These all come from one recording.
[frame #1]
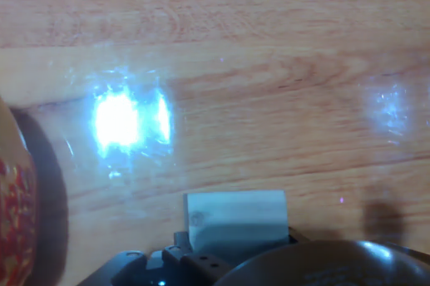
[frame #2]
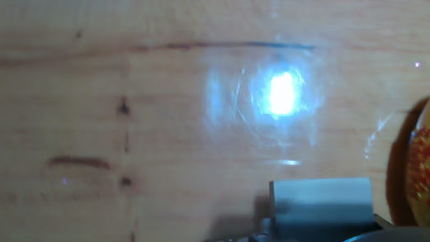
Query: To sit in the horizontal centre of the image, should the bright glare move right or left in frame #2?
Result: left
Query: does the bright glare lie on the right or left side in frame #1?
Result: left
